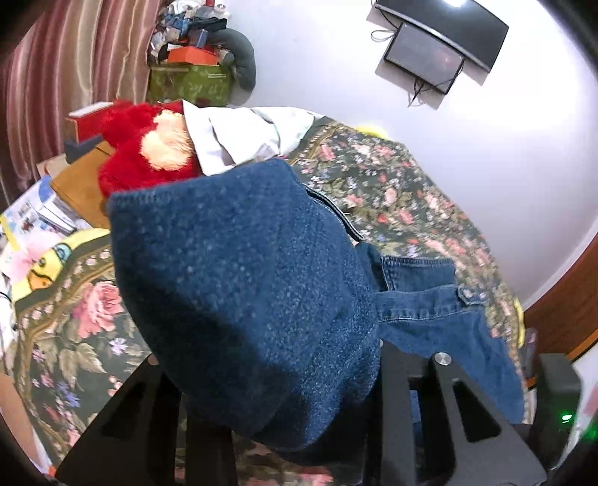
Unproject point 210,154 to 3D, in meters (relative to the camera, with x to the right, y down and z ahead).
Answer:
(-0.167, -0.168, 0.391)

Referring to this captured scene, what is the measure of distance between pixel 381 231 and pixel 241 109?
522 mm

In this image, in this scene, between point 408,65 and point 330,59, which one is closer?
point 408,65

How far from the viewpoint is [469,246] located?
47.6 cm

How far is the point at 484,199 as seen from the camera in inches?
46.34

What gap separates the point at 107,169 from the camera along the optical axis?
10.73 inches

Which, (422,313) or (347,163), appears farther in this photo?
(347,163)

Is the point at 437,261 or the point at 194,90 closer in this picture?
the point at 437,261

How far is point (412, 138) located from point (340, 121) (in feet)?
1.518

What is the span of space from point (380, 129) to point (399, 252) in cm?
117.3

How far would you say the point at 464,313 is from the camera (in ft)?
0.820

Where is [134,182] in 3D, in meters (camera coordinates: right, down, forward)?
(-0.273, -0.099, 0.301)

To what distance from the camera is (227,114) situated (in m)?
0.469

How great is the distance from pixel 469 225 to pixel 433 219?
158 millimetres

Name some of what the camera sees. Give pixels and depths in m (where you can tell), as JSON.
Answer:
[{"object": "screen", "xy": [454, 24]}, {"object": "floral bedspread", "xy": [392, 194], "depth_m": 0.538}, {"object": "white garment", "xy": [238, 134], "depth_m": 0.452}, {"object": "red plush toy", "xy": [145, 149], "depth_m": 0.315}, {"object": "jacket", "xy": [238, 291], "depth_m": 0.043}]

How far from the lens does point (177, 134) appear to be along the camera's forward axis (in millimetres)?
355

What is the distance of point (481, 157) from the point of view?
3.412 ft

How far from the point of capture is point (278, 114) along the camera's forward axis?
1.986ft
